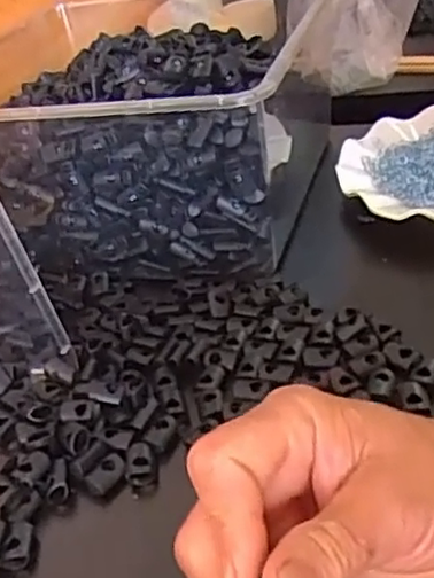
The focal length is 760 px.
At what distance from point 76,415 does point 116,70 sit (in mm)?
254

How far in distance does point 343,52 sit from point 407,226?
1.031 feet

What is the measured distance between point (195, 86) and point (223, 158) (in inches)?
2.35

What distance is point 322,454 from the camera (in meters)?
0.259

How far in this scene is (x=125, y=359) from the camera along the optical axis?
1.516 feet

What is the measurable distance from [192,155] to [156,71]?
0.253 feet

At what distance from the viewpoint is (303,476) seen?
26.2 centimetres

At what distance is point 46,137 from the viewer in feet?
1.692

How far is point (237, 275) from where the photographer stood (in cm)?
52.5

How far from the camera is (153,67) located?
0.510 m

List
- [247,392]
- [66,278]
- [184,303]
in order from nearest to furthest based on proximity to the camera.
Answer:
[247,392] → [184,303] → [66,278]

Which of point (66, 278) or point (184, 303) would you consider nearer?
point (184, 303)

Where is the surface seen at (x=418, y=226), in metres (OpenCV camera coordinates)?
(0.137, -0.043, 0.520)

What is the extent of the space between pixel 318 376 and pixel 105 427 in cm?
12.1

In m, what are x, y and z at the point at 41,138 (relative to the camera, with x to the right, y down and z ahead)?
(-0.122, -0.105, 0.519)

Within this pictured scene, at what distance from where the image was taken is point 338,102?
2.538 ft

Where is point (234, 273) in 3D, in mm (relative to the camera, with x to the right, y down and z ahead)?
(12, -11, 526)

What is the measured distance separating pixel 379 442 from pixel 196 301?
0.257m

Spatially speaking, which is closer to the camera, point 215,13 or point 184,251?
point 184,251

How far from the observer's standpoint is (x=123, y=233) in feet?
1.749

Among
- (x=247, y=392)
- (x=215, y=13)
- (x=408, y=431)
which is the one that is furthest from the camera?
(x=215, y=13)

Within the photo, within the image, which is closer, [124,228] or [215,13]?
[124,228]

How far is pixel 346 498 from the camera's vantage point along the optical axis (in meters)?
0.248
